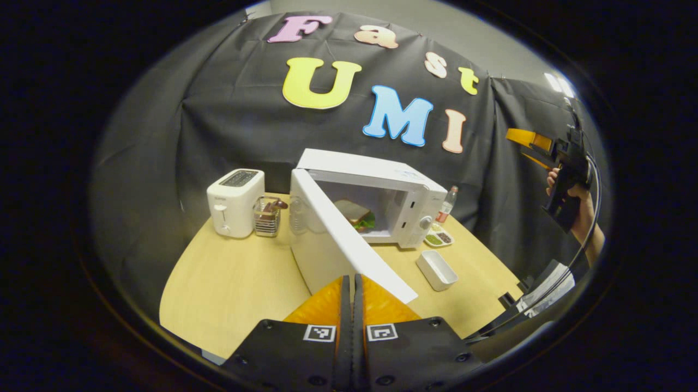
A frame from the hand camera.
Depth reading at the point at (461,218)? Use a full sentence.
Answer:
The distance from the camera to the point at (461,218) is 1073 mm.
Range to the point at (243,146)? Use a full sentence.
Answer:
The scene depth at the point at (243,146) is 631 mm.
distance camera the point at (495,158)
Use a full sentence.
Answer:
The point at (495,158) appears at a camera distance of 893 mm.
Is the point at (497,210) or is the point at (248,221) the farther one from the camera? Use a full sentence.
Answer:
Of the point at (497,210) and the point at (248,221), the more remote from the camera is the point at (497,210).
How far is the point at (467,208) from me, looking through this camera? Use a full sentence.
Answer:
The distance between the lens and the point at (467,208) is 1053 mm.
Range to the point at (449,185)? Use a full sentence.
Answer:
Measured from the camera, the point at (449,185) is 1005 mm away.
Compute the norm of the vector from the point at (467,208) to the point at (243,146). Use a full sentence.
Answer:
The real-world distance between the point at (467,208) and the point at (243,146) is approximately 1421 mm.
